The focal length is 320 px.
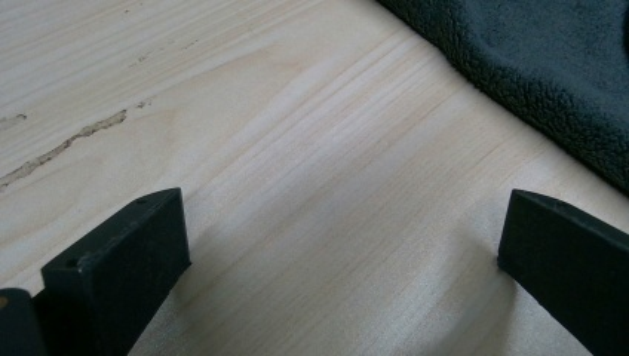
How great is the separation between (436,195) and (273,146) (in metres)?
0.059

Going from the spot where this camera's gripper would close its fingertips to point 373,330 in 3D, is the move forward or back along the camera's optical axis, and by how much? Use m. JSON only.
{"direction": "back", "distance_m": 0.024}

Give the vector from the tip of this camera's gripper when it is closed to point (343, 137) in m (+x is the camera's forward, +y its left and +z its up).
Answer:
(0.005, -0.001, 0.023)

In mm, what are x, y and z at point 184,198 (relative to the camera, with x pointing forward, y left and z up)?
(108, 44, -7)

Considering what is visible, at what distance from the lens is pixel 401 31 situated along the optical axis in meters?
0.144

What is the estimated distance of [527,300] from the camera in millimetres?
93

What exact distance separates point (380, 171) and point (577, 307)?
0.210 ft

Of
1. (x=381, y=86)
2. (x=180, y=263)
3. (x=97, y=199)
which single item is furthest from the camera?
(x=381, y=86)

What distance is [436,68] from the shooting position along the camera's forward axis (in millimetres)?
134

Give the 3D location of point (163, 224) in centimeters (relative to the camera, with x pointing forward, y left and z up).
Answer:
(7.5, 3.5, -1.1)

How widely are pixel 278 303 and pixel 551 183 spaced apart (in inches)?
3.94

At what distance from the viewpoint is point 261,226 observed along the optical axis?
0.104 meters

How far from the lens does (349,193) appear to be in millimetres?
109

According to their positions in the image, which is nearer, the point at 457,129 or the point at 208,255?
the point at 208,255

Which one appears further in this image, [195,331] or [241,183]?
[241,183]

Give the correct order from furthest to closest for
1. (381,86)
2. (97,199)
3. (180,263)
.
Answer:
(381,86) > (97,199) > (180,263)

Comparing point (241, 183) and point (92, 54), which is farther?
point (92, 54)

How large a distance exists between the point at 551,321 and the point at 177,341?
10.5 cm

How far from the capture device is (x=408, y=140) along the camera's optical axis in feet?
0.388

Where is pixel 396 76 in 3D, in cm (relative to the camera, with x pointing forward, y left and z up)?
(13.2, -3.4, 4.2)

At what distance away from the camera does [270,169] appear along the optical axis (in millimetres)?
113

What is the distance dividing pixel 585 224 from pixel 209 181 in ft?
0.332

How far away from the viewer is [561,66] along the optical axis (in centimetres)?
12.4

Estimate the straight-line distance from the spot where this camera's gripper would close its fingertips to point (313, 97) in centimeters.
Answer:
4.3

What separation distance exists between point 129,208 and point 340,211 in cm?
6.0

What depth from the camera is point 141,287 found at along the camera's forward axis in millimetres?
68

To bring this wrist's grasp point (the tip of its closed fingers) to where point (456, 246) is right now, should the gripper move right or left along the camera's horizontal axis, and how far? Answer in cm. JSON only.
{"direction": "right", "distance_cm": 3.5}
